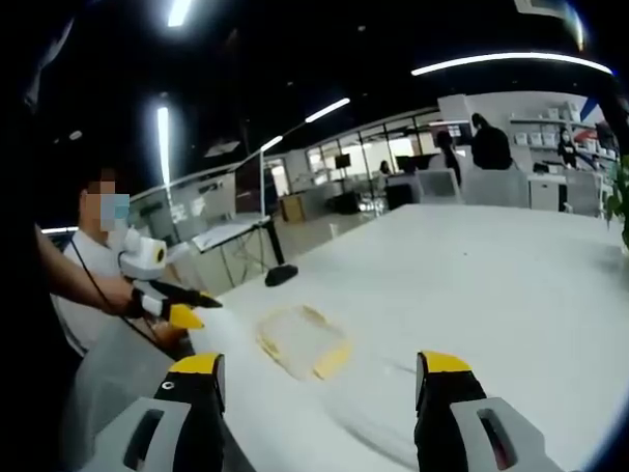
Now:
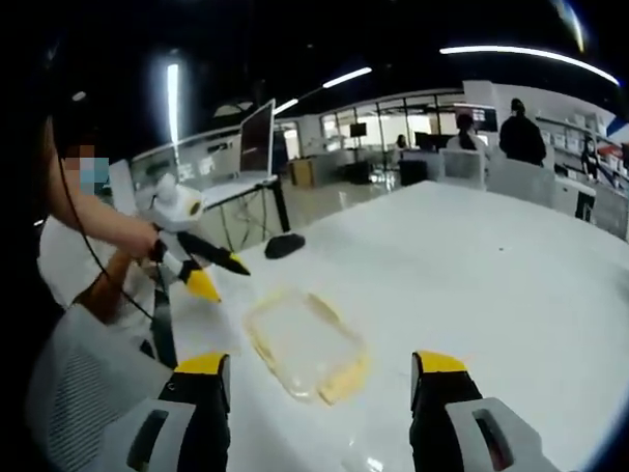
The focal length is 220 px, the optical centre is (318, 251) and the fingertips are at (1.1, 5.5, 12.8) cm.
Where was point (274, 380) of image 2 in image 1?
[280, 370]
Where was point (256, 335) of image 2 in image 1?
[263, 340]
